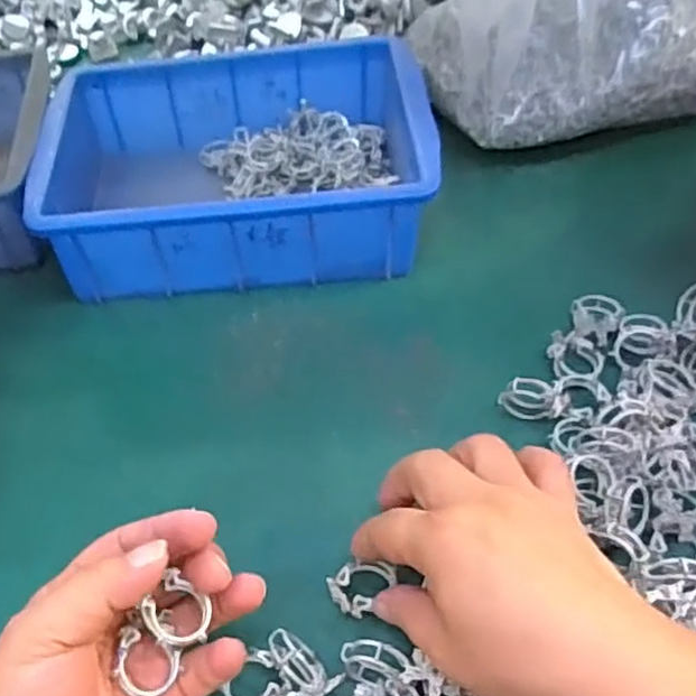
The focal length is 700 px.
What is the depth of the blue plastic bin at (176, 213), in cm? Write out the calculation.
Edge pixels: (25, 187), (440, 152)
Real size ≈ 28.6 cm
Size in the image = √((440 − 25)² + (187 − 152)²) = 416 px
Distance = focal length × real size ÷ size in the image = 700 × 28.6 ÷ 416 = 48.1 cm
